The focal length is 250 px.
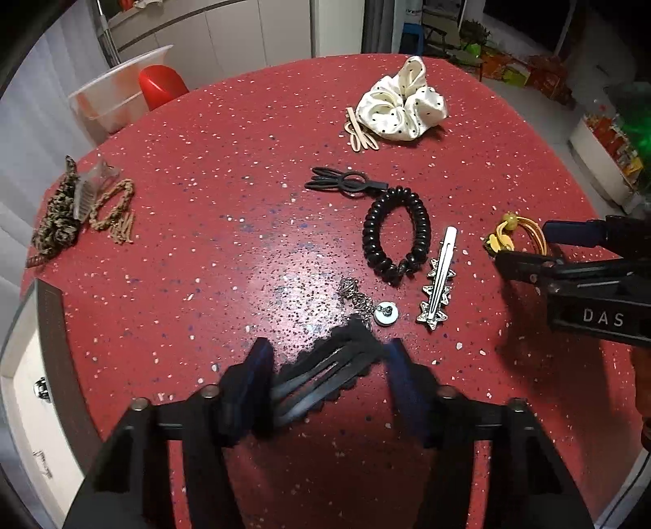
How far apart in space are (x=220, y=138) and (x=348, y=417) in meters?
0.238

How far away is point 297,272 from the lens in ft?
0.464

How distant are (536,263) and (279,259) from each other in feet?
0.491

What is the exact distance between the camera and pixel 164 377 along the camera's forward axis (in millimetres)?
118

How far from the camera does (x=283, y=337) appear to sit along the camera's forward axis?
0.420 ft

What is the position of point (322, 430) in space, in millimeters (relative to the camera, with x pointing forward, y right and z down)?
(111, -3, 77)

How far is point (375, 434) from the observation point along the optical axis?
109 millimetres

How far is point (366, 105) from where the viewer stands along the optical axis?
6.84 inches

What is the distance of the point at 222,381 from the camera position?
85 millimetres

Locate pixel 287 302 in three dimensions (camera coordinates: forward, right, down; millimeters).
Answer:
(135, -22, 13)

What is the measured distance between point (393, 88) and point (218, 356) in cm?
25.8

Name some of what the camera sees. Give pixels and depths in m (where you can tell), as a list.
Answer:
- black scalloped hair clip (326, 377): 0.116 m
- open white drawer tray (29, 391)
- clear comb (81, 204)
- black loop clip (346, 185): 0.159 m
- black spiral hair tie (397, 240)
- silver star clip (438, 285): 0.130 m

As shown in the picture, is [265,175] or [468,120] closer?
[265,175]

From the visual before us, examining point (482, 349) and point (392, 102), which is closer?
point (482, 349)

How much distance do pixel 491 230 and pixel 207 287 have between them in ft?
0.643

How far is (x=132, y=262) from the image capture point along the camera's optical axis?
0.473 ft

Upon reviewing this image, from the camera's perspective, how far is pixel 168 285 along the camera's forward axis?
0.452ft

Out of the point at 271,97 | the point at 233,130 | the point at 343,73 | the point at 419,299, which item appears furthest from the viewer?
the point at 343,73
